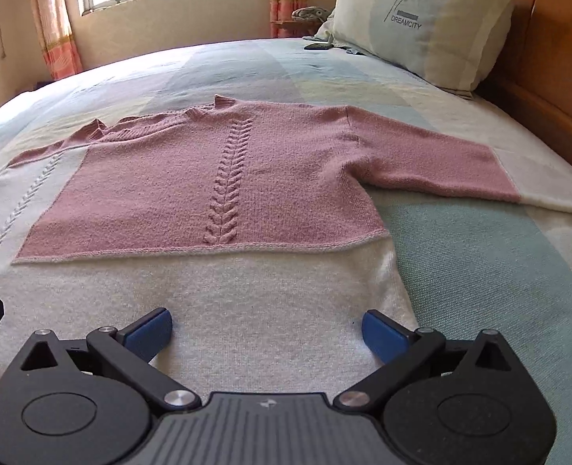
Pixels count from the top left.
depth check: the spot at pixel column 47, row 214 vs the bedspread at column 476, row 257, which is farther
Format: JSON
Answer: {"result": "spot at pixel column 47, row 214"}
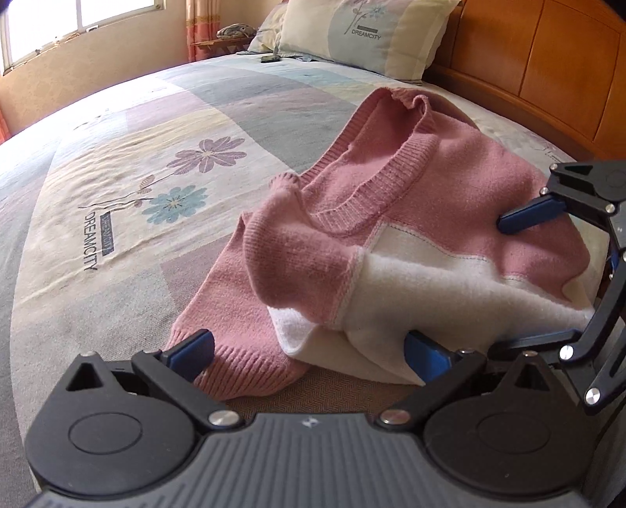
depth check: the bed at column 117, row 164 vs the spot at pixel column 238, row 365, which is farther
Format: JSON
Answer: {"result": "bed at column 117, row 164"}
